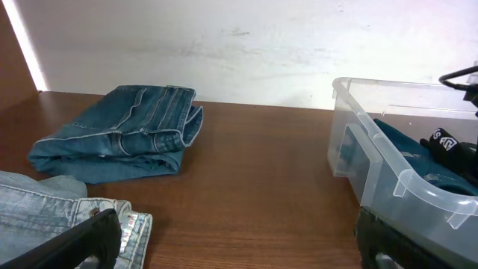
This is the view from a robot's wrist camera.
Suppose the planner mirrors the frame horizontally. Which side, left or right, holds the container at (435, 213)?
left
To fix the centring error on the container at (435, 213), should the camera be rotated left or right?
right
